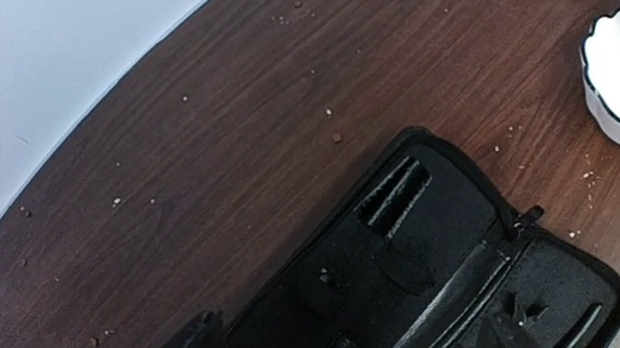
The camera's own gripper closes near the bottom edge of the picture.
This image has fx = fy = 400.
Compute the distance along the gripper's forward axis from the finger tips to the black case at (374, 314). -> 10.9 cm
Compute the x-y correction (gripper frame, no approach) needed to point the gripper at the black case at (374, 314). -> 1.5 cm to the right; 12.4 cm down
